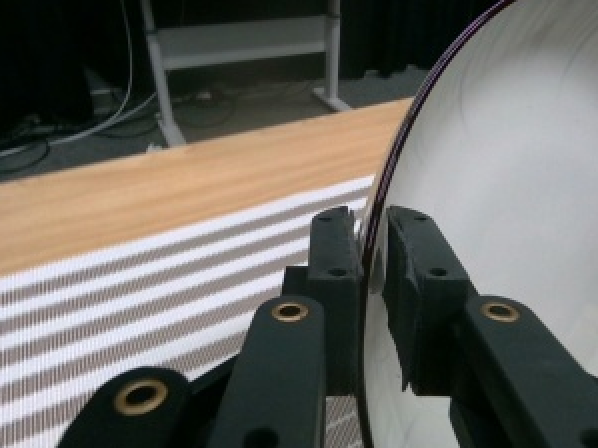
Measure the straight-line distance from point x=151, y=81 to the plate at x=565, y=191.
Looks like 192.4 centimetres.
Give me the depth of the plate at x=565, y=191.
16.1 centimetres.
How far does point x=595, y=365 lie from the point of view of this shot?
Depth: 16.2 centimetres.
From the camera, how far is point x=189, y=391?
It's about 5.9 centimetres away.
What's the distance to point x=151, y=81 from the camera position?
Looks like 184.8 centimetres.
